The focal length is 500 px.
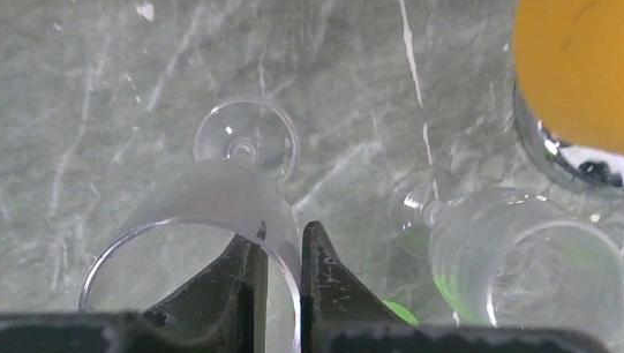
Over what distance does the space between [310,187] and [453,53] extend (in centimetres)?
14.2

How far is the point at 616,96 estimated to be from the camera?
0.143 m

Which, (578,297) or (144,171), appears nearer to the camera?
(578,297)

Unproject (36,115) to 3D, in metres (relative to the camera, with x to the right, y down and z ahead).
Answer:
(-0.197, -0.043, 0.353)

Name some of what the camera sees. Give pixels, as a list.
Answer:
- wine glass (210, 216)

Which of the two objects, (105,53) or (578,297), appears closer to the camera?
(578,297)

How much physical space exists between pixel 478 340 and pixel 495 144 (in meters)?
0.356

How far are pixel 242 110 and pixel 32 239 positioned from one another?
0.592 ft

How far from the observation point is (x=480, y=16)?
35.6 centimetres

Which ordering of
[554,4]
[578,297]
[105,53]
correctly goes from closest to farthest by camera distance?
[554,4] < [578,297] < [105,53]

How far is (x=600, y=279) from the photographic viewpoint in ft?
0.645

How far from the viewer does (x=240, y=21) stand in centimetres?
35.1

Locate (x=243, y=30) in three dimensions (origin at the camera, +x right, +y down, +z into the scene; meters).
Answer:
(-0.048, -0.104, 0.352)

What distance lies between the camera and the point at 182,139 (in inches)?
14.10

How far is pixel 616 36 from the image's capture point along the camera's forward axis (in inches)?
5.42

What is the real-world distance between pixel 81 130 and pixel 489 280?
295 millimetres

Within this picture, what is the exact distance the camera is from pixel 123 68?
1.154 feet

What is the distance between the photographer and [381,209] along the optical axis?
36.8cm
